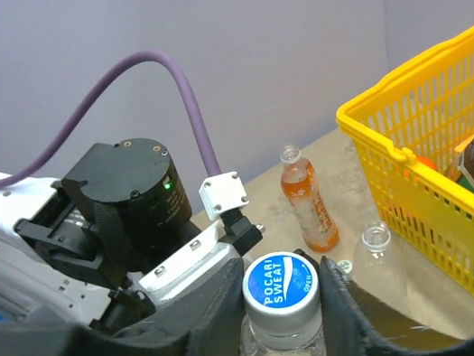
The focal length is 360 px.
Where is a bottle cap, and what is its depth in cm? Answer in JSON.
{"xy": [292, 153], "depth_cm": 51.6}
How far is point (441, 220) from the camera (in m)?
0.440
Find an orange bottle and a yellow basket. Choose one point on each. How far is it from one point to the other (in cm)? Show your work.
Orange bottle: at (320, 232), depth ≈ 60.3 cm
Yellow basket: at (441, 97), depth ≈ 57.0 cm
Gap in the image plane ≈ 29.2 cm
Depth gap = 60.3 - 57.0 = 3.3 cm
Distance = sqrt(gap in the image plane^2 + depth gap^2) = sqrt(29.2^2 + 3.3^2) = 29.4 cm
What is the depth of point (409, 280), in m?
0.566
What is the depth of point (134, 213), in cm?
20.6
